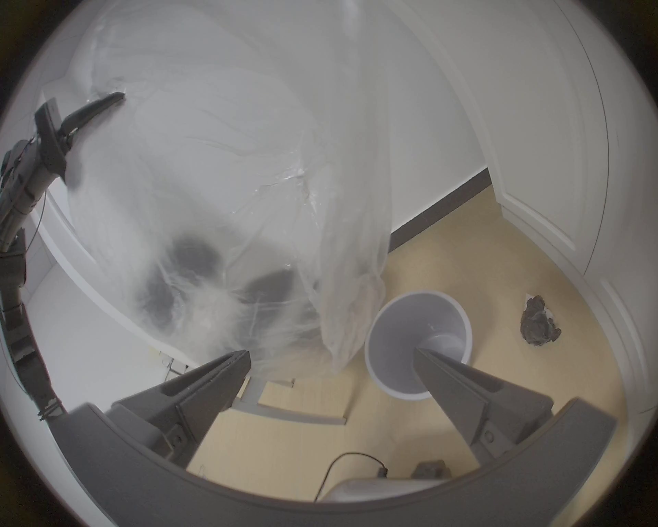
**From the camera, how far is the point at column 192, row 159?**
I'd say 58 cm.

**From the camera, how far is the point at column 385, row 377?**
I'd say 34 cm.

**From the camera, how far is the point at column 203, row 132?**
I'd say 52 cm.

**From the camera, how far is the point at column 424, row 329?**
I'd say 46 cm.

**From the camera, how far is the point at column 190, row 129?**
I'd say 50 cm.

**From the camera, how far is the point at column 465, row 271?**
I'd say 53 cm.

